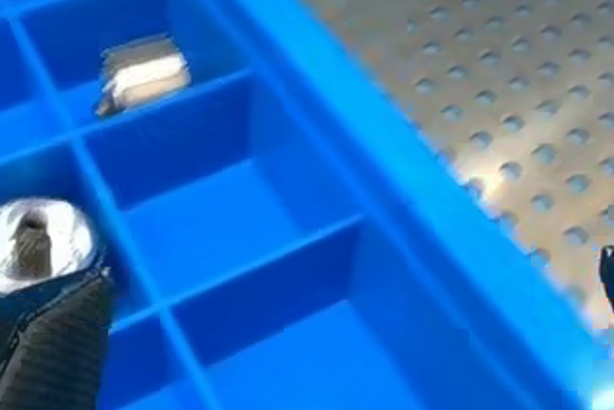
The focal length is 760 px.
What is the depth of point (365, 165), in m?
0.17
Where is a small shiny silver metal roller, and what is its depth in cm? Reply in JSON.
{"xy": [149, 68], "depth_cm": 21.1}
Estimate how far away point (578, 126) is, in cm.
27.4
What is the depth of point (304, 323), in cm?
19.7
